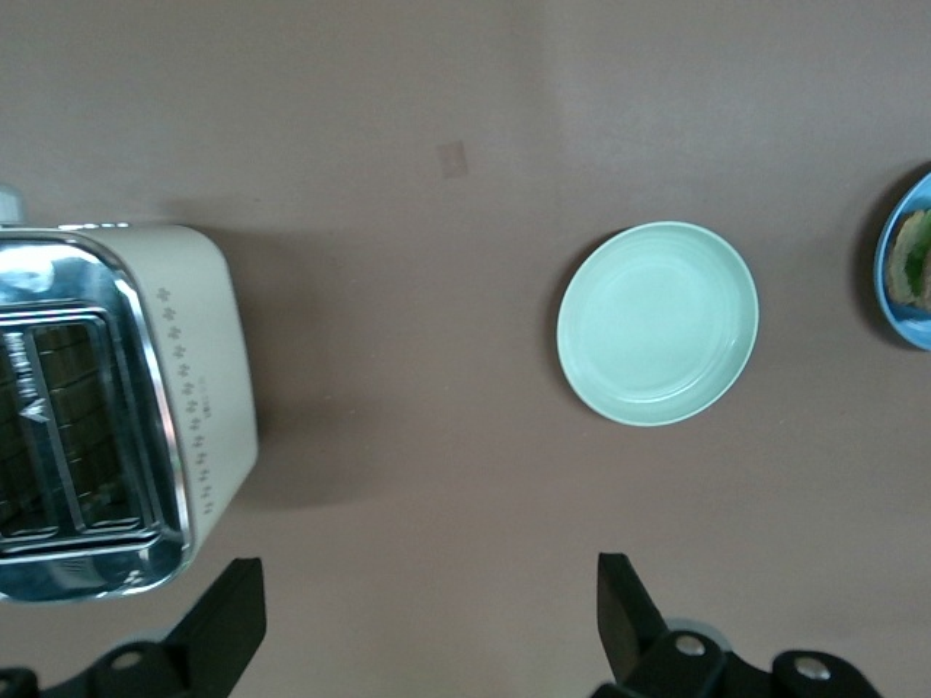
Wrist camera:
Which sits closer to the frame's right border: the toaster near (131, 444) or the bread near (909, 255)?
The bread

Suppose a lens blur is added that grows stronger with distance from the camera. Which of the toaster near (131, 444) or the bread near (909, 255) would be less blurred?
The toaster

If I drag the bread near (909, 255) straight away from the toaster near (131, 444), which way does it move in the image, left or right?
Right

I want a half-size crop that excludes the pale green plate near (661, 309). Which half do I discard, right or left?
Right

First claim: the bread near (909, 255) is nearer the camera than the toaster near (131, 444). Second claim: the toaster near (131, 444) is nearer the camera than the bread near (909, 255). Which is true, the second claim or the first claim?
The second claim

